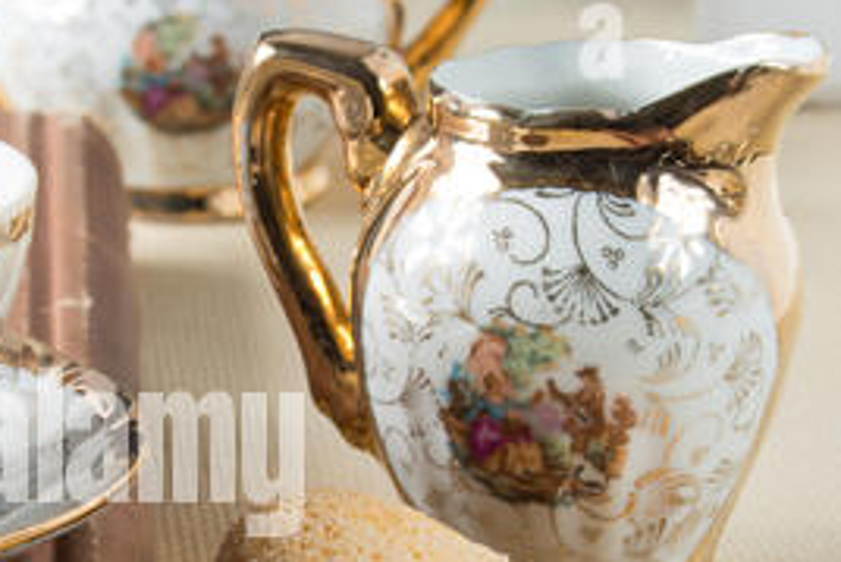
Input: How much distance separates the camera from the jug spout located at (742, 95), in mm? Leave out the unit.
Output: 499
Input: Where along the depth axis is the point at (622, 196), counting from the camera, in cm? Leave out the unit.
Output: 50.1
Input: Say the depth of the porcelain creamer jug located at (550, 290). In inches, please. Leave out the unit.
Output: 19.8
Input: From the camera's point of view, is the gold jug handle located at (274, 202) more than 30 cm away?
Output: Yep
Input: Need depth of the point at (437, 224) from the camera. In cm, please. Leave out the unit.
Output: 51.4
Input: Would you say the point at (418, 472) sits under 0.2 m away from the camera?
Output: Nope
